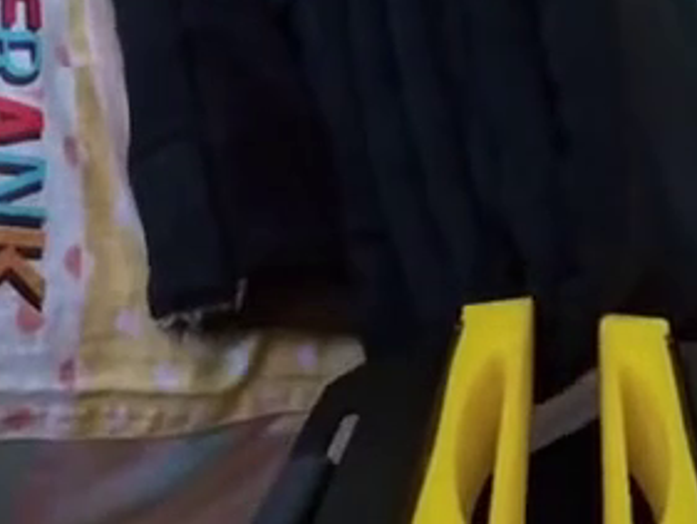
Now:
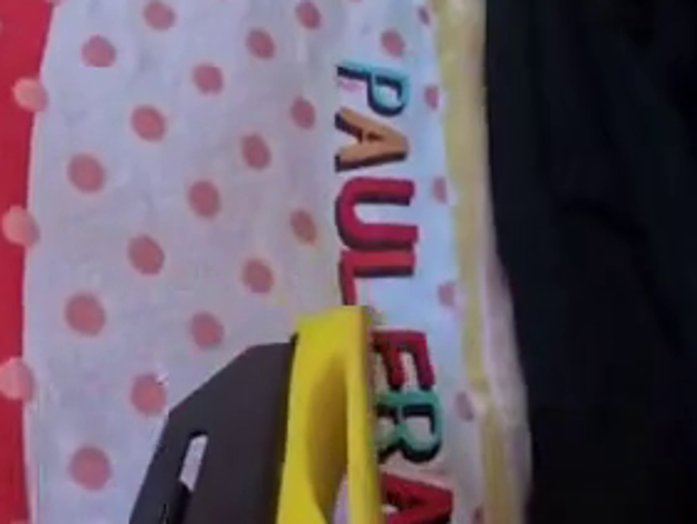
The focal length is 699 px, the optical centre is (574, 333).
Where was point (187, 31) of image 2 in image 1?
out of view
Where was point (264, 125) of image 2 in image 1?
out of view
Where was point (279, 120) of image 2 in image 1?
out of view
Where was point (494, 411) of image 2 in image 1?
[75, 63]
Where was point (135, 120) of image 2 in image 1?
out of view
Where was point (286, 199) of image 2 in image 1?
out of view
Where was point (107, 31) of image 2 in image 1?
out of view
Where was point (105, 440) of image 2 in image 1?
out of view
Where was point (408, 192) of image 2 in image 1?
out of view
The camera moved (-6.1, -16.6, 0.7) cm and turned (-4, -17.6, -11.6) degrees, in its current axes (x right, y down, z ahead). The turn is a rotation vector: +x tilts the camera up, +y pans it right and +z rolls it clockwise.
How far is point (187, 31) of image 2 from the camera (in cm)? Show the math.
In image 1: out of view, so can't triangulate
Depth ≈ 18.4 cm
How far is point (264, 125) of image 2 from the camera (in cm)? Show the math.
In image 1: out of view, so can't triangulate
Depth ≈ 19.5 cm
